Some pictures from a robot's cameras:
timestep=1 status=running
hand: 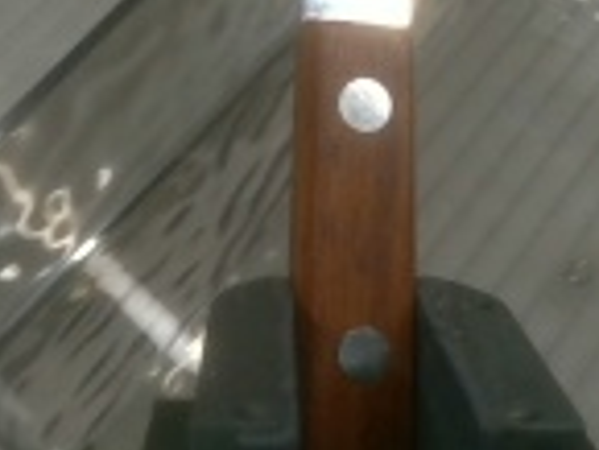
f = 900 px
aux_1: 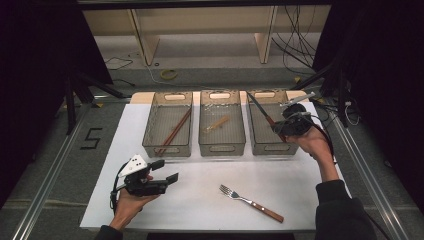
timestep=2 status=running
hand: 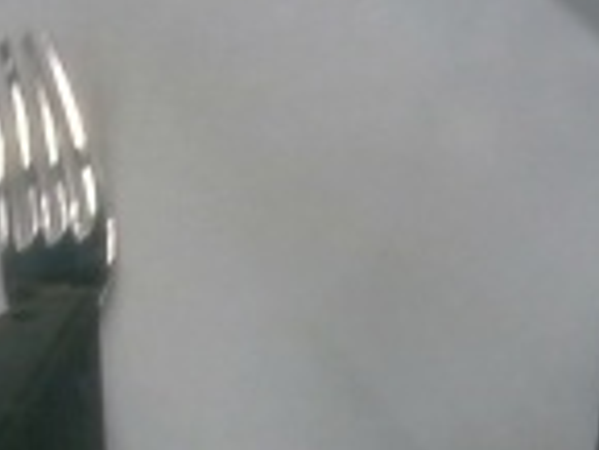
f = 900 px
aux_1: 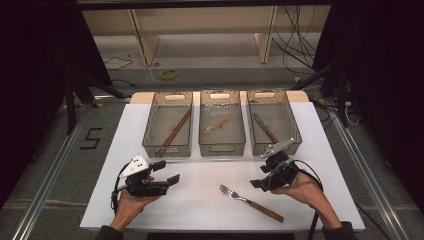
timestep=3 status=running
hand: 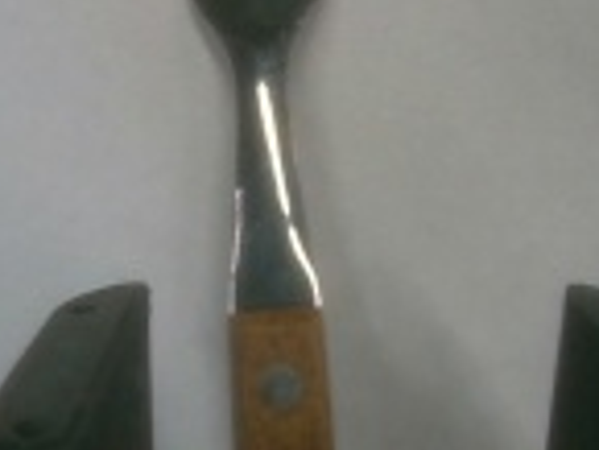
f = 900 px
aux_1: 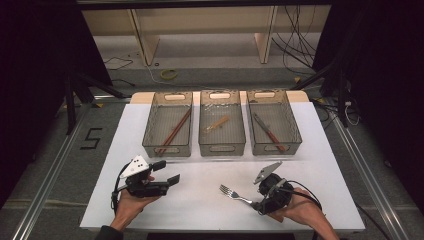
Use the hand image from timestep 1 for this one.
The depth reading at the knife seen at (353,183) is 8.7 centimetres.
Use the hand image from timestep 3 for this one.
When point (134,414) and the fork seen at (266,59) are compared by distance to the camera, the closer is point (134,414).
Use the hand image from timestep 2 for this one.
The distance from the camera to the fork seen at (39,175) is 19.2 centimetres.
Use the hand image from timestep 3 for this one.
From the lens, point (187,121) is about 14.2 centimetres away.
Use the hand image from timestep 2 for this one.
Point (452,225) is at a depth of 18.0 centimetres.
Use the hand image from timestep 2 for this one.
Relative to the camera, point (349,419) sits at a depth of 16.8 centimetres.
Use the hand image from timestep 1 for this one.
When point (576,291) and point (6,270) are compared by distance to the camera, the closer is point (6,270).
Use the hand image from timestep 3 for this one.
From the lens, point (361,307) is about 13.5 centimetres away.
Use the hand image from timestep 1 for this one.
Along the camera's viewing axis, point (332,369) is 8.9 centimetres out.
